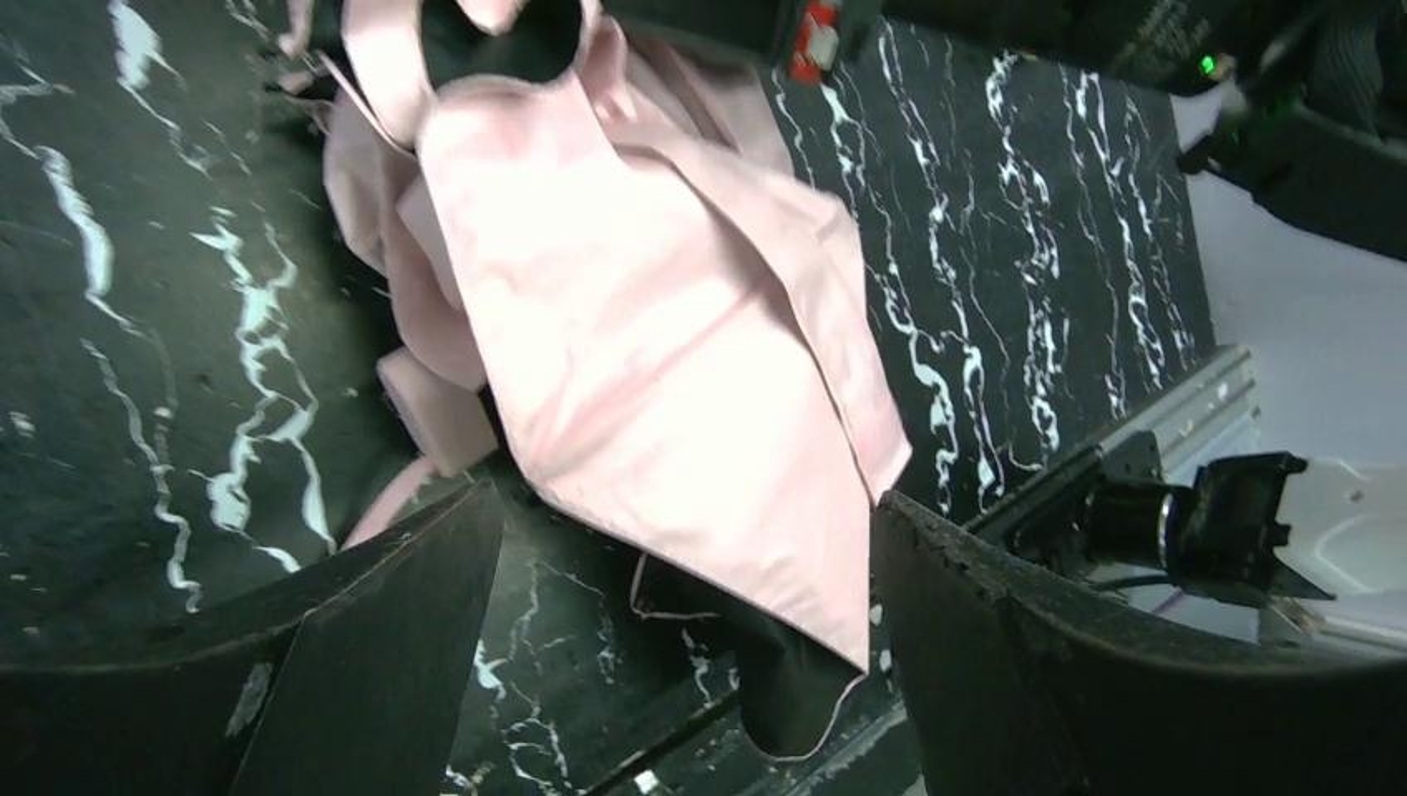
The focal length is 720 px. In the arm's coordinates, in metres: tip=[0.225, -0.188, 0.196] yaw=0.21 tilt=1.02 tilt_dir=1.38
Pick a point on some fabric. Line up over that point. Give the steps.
Fabric: at (588, 224)
Going straight down, the gripper lands at: (569, 473)
Offset right in the image ≈ 0.003 m
Offset up in the image ≈ 0.069 m
Image right, in the arm's axes = (cos(yaw), sin(yaw)) = (cos(0.21), sin(0.21)) = (0.978, 0.208)
Image up, in the arm's axes = (-sin(yaw), cos(yaw)) = (-0.208, 0.978)
Move = offset right × image right + offset up × image up = 0.003 × (0.978, 0.208) + 0.069 × (-0.208, 0.978) = (-0.011, 0.068) m
Target = tip + move = (0.225, -0.188) + (-0.011, 0.068) = (0.214, -0.120) m
Length of the move = √((-0.011)² + 0.068²) = 0.069 m
Already lined up (within 0.02 m)? 0.069 ≥ 0.02, so no
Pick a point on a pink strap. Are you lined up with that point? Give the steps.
Pink strap: at (715, 173)
Going straight down, the gripper lands at: (569, 473)
Offset right in the image ≈ 0.043 m
Offset up in the image ≈ 0.089 m
Image right, in the arm's axes = (cos(yaw), sin(yaw)) = (cos(0.21), sin(0.21)) = (0.978, 0.208)
Image up, in the arm's axes = (-sin(yaw), cos(yaw)) = (-0.208, 0.978)
Move = offset right × image right + offset up × image up = 0.043 × (0.978, 0.208) + 0.089 × (-0.208, 0.978) = (0.024, 0.096) m
Target = tip + move = (0.225, -0.188) + (0.024, 0.096) = (0.249, -0.092) m
Length of the move = √(0.024² + 0.096²) = 0.099 m
Lined up (within 0.02 m)? 0.099 ≥ 0.02, so no
